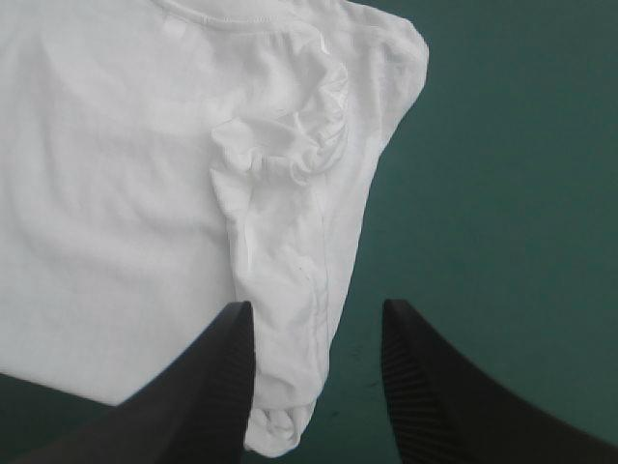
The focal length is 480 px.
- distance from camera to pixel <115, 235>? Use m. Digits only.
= 0.321
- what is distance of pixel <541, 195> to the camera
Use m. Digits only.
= 0.338
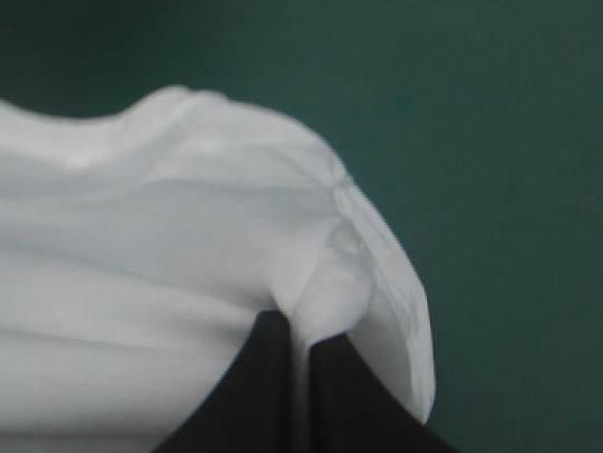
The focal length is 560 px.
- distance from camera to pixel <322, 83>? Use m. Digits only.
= 0.363
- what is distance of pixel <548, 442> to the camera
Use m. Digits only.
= 0.315
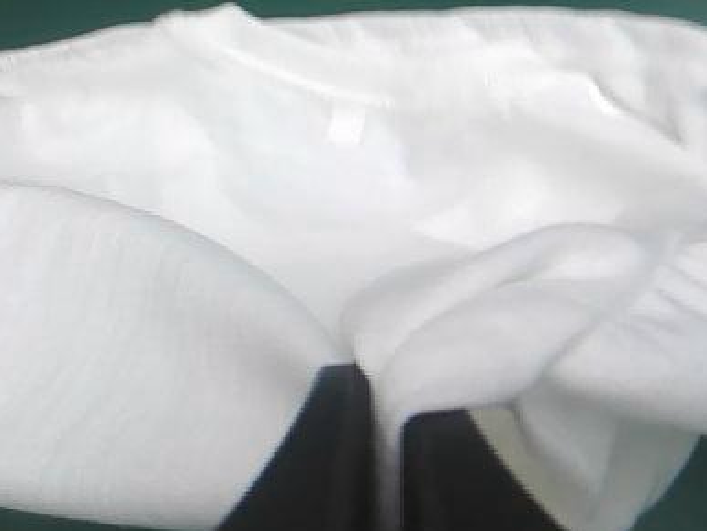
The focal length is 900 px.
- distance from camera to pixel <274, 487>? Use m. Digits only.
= 0.089
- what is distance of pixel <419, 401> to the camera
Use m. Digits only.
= 0.106
